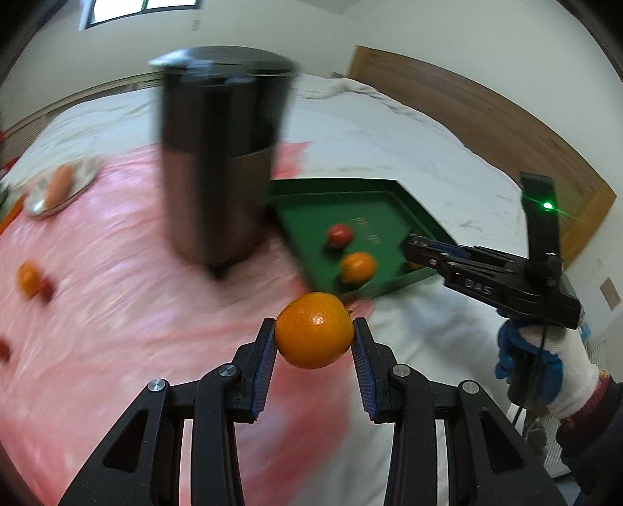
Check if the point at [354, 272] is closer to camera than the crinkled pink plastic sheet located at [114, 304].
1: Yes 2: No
2
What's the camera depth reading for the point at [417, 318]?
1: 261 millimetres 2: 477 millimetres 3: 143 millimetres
1
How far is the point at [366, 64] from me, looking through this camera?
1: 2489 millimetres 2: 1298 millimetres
2
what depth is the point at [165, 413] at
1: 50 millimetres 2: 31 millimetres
1
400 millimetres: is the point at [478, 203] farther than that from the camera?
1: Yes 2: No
1
